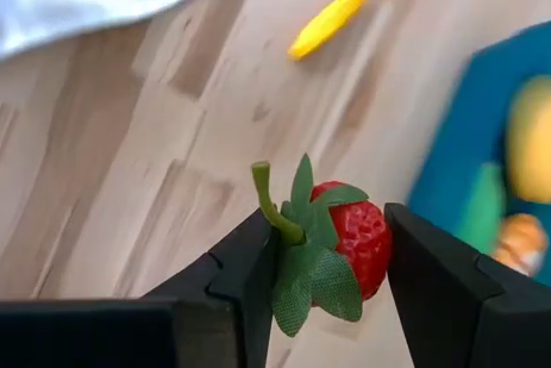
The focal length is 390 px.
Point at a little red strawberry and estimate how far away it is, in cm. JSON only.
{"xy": [364, 232], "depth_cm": 8.9}
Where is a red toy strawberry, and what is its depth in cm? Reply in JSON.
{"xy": [332, 226], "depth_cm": 8.9}
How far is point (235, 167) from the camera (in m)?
0.253
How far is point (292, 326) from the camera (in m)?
0.085
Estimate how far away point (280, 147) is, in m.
0.257
